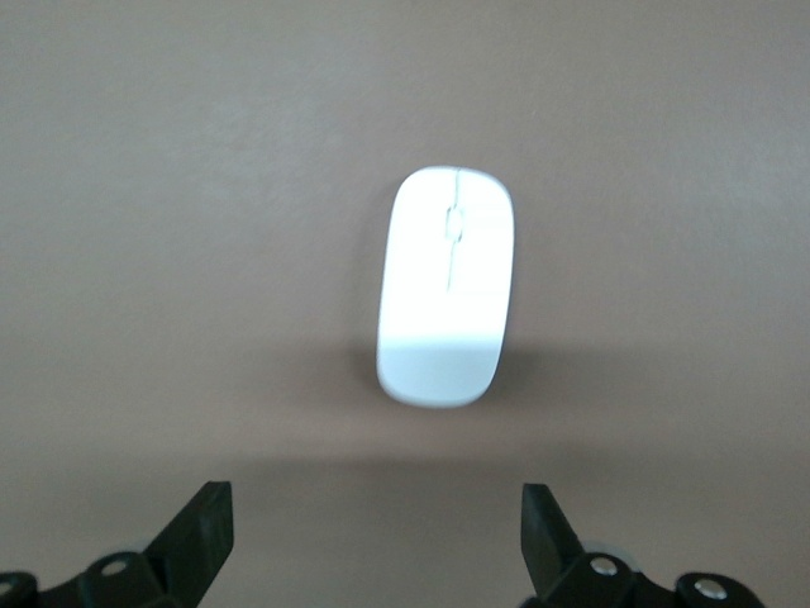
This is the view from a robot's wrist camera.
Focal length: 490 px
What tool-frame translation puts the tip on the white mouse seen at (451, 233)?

1.2 inches right / 3.6 inches up / 2.7 inches forward

